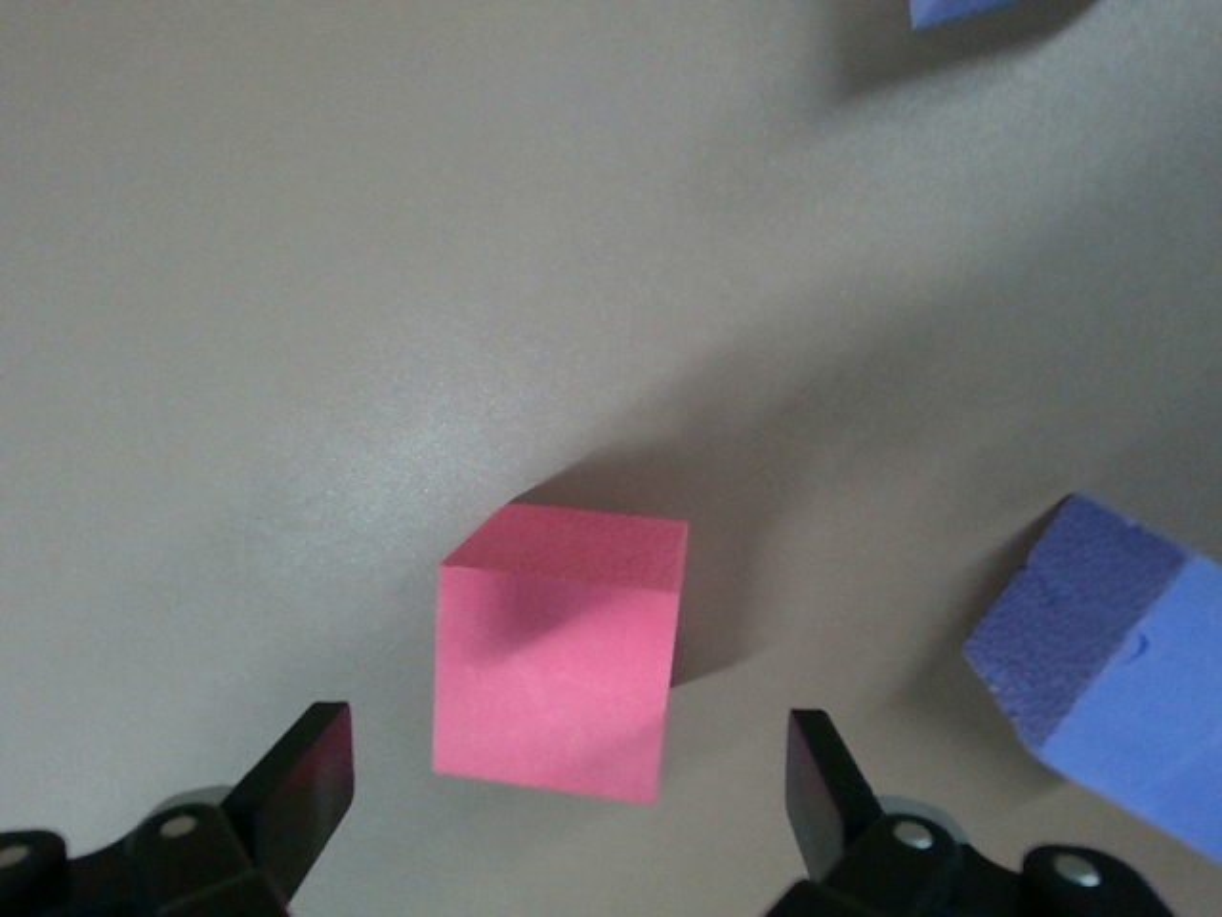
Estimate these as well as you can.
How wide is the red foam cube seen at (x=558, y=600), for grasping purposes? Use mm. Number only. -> 59
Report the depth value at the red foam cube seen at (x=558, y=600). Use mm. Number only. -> 182
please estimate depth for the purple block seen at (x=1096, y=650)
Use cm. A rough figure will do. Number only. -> 18
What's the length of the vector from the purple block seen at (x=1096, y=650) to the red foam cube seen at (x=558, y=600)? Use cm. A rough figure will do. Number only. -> 13
